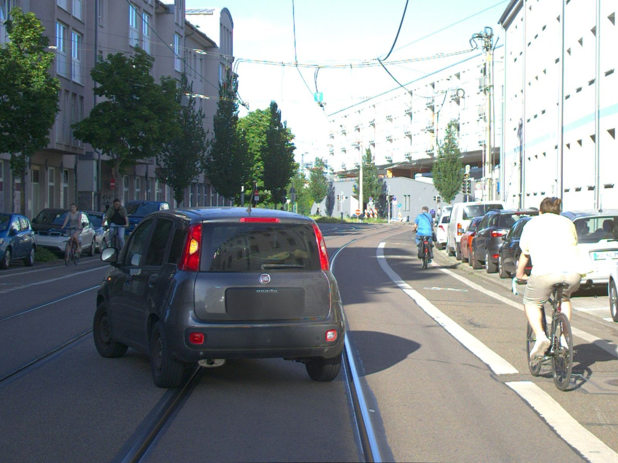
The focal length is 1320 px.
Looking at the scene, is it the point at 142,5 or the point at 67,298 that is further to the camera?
the point at 142,5

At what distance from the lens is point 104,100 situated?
62.6 meters

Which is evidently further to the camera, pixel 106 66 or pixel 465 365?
pixel 106 66

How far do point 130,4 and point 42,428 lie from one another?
5778 cm

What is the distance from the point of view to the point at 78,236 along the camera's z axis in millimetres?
37524

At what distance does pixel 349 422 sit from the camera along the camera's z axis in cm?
958

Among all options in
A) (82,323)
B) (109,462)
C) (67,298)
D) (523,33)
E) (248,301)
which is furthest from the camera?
(523,33)

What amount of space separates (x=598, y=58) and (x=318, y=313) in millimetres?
30269

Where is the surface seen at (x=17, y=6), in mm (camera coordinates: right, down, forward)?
(-10019, -7691, 45577)

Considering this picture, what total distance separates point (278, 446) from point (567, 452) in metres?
1.87

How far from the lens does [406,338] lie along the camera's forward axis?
15.8 m

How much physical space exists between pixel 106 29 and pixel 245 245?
5349cm

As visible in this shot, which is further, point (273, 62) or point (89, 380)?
point (273, 62)

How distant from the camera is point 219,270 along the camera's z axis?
10648 mm

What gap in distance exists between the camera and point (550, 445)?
8.87 metres

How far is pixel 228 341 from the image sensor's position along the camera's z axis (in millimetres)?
10540

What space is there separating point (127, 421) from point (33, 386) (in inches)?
78.2

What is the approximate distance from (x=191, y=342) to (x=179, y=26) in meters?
67.3

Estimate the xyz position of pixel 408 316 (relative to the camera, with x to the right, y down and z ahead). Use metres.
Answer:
(1.44, 1.23, 19.20)

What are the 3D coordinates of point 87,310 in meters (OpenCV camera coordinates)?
(-3.28, 1.16, 19.64)

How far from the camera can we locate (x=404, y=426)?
944cm

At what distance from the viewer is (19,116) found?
39490 mm

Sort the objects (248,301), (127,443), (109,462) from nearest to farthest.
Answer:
1. (109,462)
2. (127,443)
3. (248,301)
